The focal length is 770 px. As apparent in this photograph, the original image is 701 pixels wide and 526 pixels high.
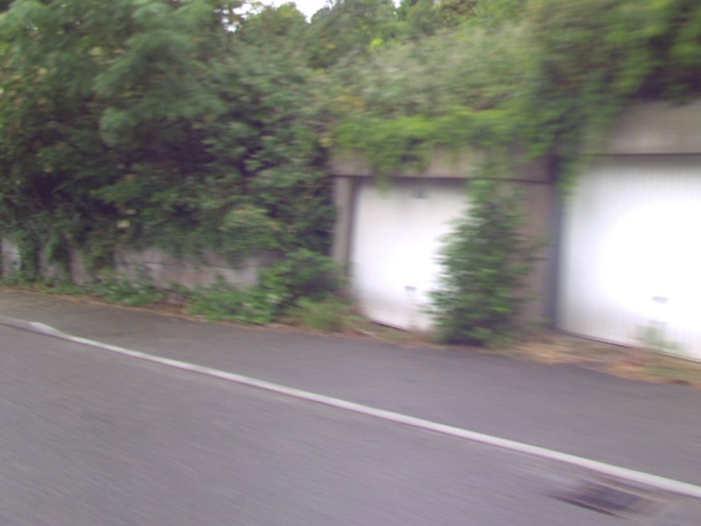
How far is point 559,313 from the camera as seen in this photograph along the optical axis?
928 cm

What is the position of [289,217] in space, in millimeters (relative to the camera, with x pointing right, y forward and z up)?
(-896, 11723, 679)

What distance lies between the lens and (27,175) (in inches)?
638

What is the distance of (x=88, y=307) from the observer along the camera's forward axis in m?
12.5

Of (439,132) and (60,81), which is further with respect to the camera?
(60,81)

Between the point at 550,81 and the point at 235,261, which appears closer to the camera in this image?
the point at 550,81

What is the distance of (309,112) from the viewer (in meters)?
11.9

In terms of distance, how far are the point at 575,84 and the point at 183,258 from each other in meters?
6.89

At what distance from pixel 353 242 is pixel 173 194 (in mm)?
3055

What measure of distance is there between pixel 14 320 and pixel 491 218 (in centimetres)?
666

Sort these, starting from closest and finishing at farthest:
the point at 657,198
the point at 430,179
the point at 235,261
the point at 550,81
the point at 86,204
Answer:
the point at 657,198 → the point at 550,81 → the point at 430,179 → the point at 235,261 → the point at 86,204

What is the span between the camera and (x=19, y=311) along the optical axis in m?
12.0

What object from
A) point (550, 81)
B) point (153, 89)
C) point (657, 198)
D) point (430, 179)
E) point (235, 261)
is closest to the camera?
point (657, 198)

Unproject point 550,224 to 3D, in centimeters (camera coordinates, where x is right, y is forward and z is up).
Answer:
(246, 935, 46)

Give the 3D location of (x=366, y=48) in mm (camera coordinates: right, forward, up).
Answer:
(290, 13751, 3750)

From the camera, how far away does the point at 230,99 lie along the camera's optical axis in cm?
1269

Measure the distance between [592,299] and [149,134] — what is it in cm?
877

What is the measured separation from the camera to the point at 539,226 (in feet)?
30.4

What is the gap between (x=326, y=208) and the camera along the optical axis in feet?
38.9

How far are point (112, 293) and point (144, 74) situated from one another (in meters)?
3.68

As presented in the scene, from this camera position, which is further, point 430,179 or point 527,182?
point 430,179

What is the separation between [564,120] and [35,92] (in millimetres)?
8879

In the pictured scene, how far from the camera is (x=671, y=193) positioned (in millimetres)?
7995
